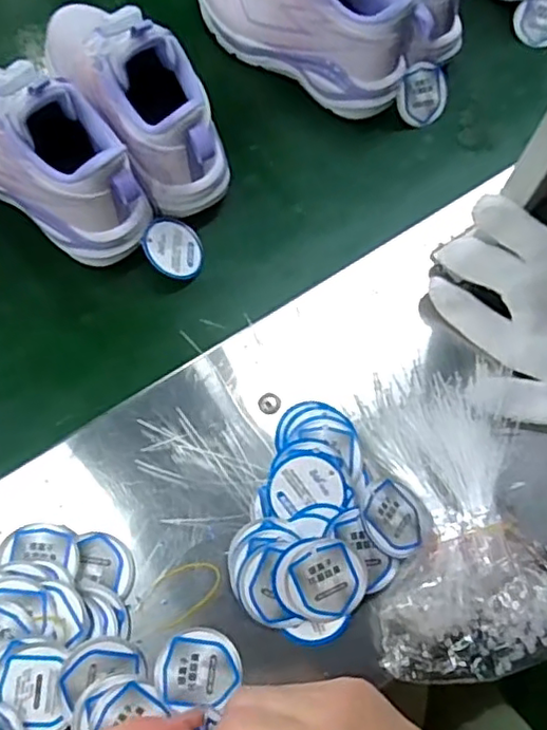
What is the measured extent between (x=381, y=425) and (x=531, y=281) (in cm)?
13.7

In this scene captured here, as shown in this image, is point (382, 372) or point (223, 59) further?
point (223, 59)

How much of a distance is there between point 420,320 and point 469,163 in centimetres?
17.2

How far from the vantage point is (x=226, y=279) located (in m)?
0.509

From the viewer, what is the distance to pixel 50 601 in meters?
0.360

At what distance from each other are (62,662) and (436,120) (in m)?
0.515

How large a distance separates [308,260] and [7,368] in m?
0.245

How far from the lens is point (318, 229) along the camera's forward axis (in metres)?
0.536

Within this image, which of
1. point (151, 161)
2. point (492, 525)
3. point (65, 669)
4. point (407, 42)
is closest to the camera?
point (65, 669)

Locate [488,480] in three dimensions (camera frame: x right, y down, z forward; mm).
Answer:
(132, 71, 399)

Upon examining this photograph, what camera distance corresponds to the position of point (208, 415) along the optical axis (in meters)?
0.427

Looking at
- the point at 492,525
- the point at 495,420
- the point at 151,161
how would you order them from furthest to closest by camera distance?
the point at 151,161 → the point at 495,420 → the point at 492,525

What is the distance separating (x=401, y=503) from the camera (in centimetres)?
40.2

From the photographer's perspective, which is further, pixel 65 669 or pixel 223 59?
pixel 223 59

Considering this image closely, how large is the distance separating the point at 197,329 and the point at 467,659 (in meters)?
0.275

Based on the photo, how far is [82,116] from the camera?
454 mm

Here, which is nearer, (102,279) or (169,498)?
(169,498)

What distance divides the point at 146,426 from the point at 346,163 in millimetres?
291

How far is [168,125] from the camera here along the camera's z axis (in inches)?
17.66

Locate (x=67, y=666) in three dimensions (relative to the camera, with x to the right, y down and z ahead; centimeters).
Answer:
(-11.3, 16.5, 34.1)

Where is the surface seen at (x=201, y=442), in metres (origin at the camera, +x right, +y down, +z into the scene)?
(-0.048, 0.051, 0.421)

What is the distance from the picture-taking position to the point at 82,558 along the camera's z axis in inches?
14.93

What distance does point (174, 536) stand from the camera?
0.396 metres
